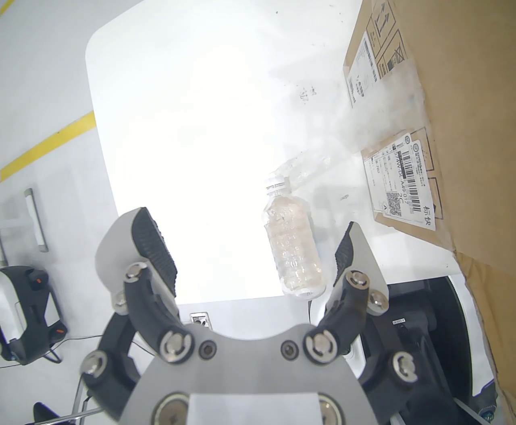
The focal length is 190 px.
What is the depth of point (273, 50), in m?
0.295
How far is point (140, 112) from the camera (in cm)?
35.4
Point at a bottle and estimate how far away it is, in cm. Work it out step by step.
Position in the image: (292, 248)
Edges: (274, 175), (307, 300)
Apparent span = √((307 − 274)² + (300 − 175)²) = 129 px
Physical span ≈ 18.8 cm
Depth = focal length × physical span ÷ apparent span = 190 × 18.8 ÷ 129 = 27.7 cm
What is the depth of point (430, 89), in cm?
11.7
